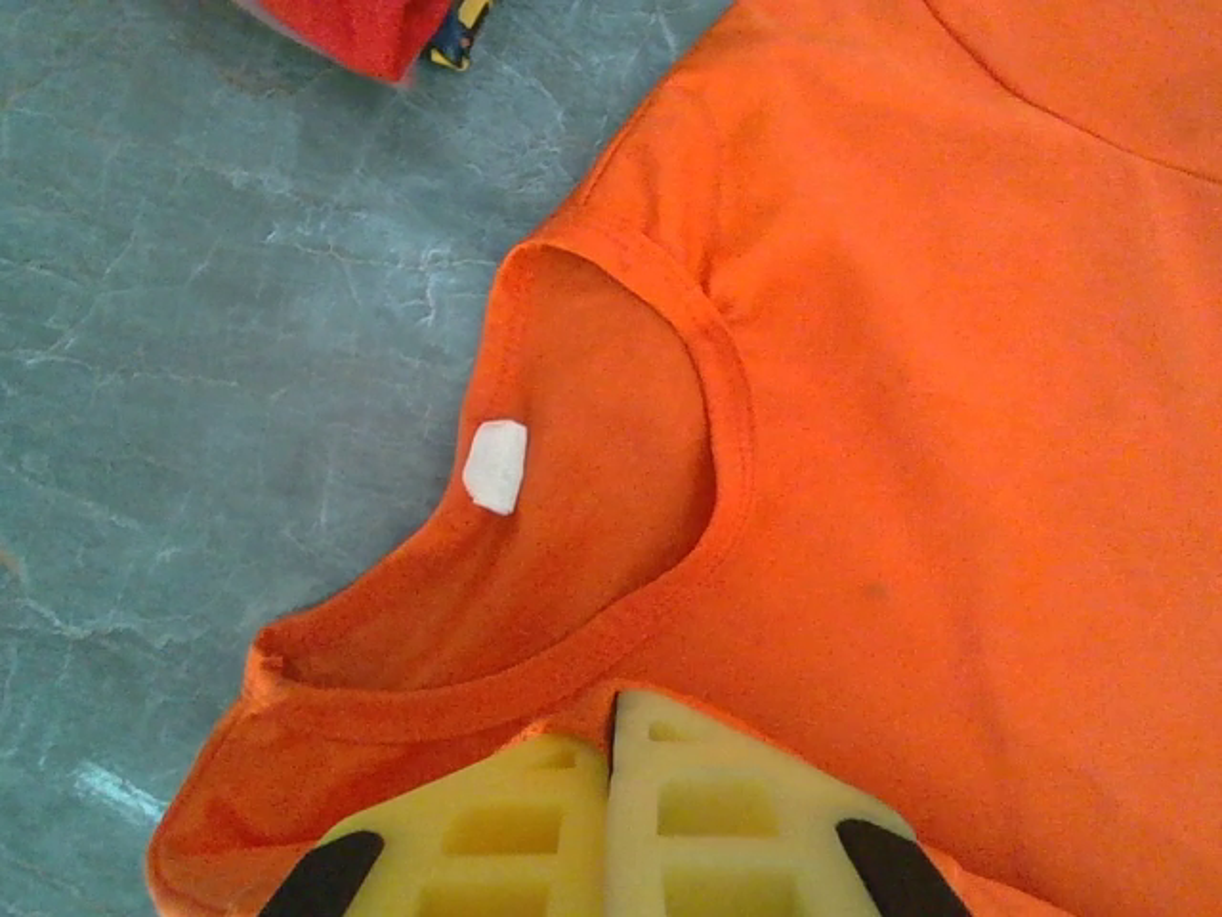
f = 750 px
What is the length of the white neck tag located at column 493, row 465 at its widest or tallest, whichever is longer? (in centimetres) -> About 2.5 cm, I think.
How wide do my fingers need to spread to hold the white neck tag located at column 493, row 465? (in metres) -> It's about 0.016 m across.
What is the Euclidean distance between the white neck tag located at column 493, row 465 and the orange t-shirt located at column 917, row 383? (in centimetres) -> ~13.7 cm
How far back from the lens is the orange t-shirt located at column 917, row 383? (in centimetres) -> Roughly 24.0 cm.
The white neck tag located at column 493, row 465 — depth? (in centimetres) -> Roughly 21.2 cm from the viewpoint.
